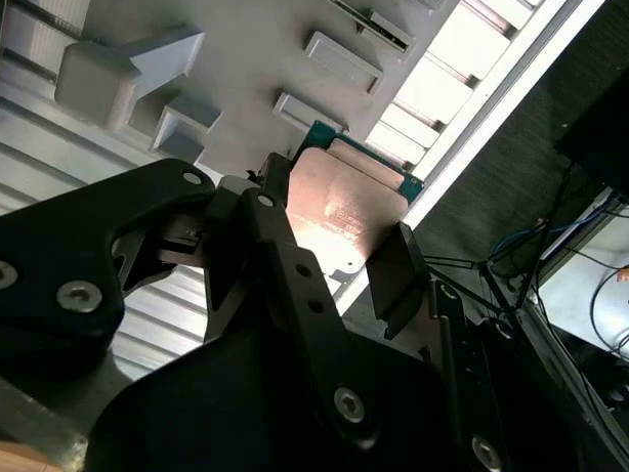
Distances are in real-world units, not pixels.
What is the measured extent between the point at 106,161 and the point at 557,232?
113.2 centimetres

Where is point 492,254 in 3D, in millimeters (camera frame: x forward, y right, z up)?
(1289, 561, -58)

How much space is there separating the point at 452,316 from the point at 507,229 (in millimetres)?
1376

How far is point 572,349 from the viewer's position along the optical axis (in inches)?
61.07

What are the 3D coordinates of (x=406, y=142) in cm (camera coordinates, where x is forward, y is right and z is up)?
(33.0, 7.4, 7.6)

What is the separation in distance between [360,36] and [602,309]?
1.455 m

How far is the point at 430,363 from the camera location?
0.091 meters

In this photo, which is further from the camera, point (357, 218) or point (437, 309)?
point (357, 218)

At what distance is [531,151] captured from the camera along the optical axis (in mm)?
1192

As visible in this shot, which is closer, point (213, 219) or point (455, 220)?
point (213, 219)

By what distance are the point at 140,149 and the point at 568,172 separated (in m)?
1.257

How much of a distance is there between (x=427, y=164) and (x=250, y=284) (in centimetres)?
28.0

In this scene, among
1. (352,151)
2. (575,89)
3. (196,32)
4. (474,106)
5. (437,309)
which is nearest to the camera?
(437,309)

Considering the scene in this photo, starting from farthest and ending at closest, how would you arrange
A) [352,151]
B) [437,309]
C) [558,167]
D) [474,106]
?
[558,167], [474,106], [352,151], [437,309]

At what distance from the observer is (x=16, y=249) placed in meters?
0.064

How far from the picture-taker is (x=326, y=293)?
8.4cm

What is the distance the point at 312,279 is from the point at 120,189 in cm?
4.6

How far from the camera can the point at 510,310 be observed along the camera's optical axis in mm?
1055

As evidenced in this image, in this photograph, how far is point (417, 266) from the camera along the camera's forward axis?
132 mm

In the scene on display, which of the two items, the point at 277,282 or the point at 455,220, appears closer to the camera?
the point at 277,282

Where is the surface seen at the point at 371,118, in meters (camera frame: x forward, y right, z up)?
(0.312, 0.044, 0.091)

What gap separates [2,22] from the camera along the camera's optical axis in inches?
10.63

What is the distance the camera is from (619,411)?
171.3 cm
